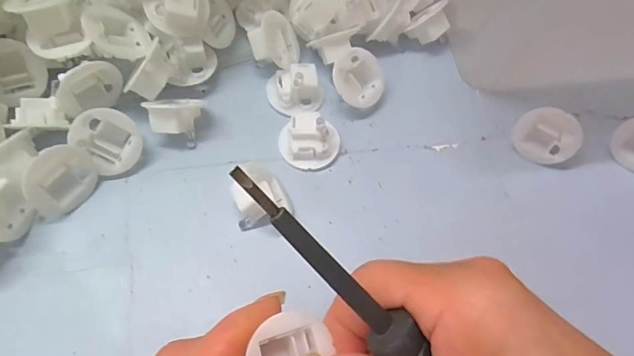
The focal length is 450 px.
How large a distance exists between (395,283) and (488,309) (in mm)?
30

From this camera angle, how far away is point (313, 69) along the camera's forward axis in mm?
255

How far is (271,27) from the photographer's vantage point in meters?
0.25

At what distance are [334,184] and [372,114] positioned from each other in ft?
0.17

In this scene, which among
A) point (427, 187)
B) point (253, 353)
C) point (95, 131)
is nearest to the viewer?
point (253, 353)

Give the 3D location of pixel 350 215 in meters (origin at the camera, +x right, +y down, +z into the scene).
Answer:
(0.017, 0.019, 0.234)

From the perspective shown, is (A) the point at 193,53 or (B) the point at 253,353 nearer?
(B) the point at 253,353

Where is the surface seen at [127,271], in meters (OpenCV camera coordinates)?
(-0.088, 0.044, 0.211)

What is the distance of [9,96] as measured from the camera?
0.23m

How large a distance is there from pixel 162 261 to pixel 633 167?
25.7cm

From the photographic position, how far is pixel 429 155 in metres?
0.25

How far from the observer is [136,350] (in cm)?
19.9

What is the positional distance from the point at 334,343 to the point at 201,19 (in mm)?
178

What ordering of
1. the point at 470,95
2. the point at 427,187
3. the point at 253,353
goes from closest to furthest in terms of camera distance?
the point at 253,353 < the point at 427,187 < the point at 470,95

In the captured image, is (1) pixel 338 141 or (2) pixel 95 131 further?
(1) pixel 338 141

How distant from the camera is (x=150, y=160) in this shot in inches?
9.33

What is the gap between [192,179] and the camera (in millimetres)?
233

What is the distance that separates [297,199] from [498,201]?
109mm

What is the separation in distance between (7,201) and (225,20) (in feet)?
0.48

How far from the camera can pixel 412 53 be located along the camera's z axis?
28.4cm

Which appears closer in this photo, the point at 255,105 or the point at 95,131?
the point at 95,131

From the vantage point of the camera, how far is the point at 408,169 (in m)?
0.25

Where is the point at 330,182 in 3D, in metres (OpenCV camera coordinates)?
(0.007, 0.002, 0.241)
